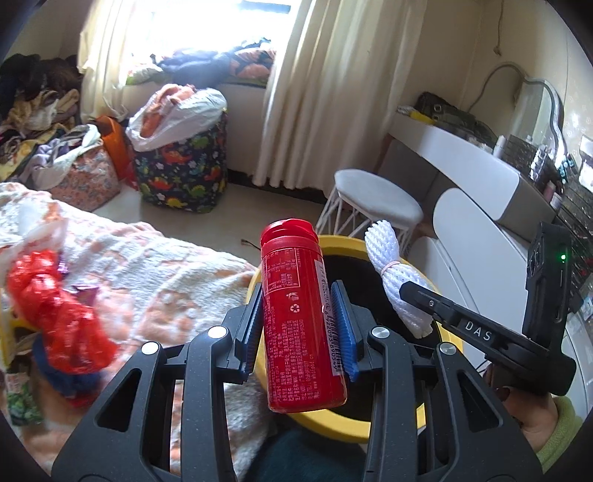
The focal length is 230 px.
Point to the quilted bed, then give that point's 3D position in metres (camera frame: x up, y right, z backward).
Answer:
[159,274], at (-0.043, -0.154, -0.221)

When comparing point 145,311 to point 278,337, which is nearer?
point 278,337

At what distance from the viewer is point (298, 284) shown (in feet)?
0.32

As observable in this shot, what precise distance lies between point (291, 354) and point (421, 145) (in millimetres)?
985

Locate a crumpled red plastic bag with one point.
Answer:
[55, 315]

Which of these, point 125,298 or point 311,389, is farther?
point 125,298

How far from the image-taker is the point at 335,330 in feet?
0.31

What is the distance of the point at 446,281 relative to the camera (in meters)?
0.55

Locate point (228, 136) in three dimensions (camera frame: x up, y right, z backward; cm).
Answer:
(58.2, -39.7, -120.3)

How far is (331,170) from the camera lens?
1.27m

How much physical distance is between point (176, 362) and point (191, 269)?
187 millimetres

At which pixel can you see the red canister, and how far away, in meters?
[297,315], 0.090 meters

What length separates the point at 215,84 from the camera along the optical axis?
1.02 metres

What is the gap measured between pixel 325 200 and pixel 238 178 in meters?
0.57

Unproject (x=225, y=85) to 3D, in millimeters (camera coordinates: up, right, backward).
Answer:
(845, -397, -1037)

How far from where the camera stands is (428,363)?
0.204ft

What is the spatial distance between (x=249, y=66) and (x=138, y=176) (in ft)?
2.77

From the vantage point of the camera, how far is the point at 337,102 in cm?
103.5

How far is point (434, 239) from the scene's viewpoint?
673 millimetres

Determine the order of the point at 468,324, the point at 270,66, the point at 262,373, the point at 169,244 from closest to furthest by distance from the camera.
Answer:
the point at 468,324 → the point at 262,373 → the point at 169,244 → the point at 270,66
